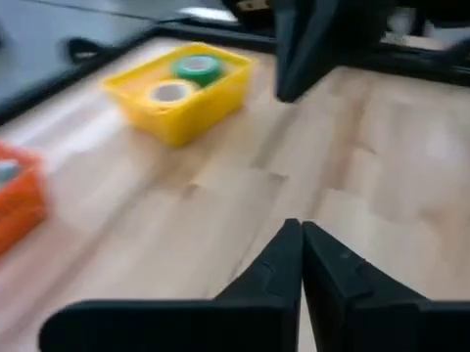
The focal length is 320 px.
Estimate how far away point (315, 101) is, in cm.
43.7
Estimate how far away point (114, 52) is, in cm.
52.2
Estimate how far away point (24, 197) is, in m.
0.261
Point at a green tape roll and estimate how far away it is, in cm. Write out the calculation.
Position in the image: (198, 68)
Endpoints: (173, 70), (221, 70)
Size in pixels = 221 - 173 = 48 px
Real size ≈ 6.0 cm
Depth = focal length × real size / size in pixels = 320 × 6.0 / 48 = 40.0 cm
